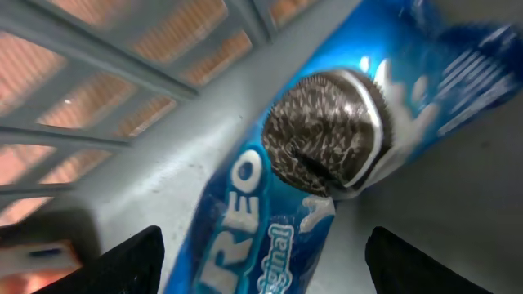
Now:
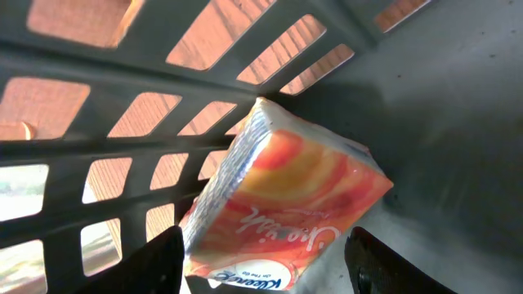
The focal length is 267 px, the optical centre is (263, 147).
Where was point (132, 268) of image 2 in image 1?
on the gripper
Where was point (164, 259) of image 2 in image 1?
on the gripper
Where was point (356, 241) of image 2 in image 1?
on the gripper
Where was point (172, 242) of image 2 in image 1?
on the gripper
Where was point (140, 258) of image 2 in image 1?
on the gripper
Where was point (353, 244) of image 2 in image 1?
on the gripper
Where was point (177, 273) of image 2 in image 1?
on the gripper
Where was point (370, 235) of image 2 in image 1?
on the gripper
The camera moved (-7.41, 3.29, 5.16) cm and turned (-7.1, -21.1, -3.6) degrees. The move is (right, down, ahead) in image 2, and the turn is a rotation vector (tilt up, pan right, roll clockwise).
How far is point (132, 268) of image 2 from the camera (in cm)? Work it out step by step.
Same point in image 1: it moves with the camera, so can't triangulate
Estimated depth ≈ 6.5 cm
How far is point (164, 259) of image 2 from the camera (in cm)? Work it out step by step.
Same point in image 1: it moves with the camera, so can't triangulate
Estimated depth ≈ 8.0 cm
